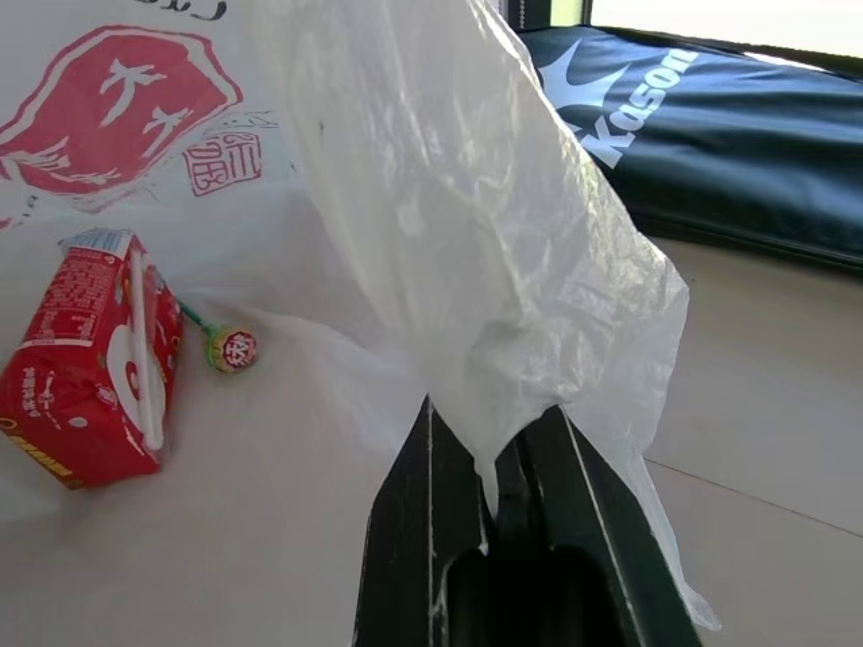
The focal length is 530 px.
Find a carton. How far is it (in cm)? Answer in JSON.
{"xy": [89, 357], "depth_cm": 19.8}
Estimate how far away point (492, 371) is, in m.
0.070
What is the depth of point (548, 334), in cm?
7.4
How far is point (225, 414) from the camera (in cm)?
25.0
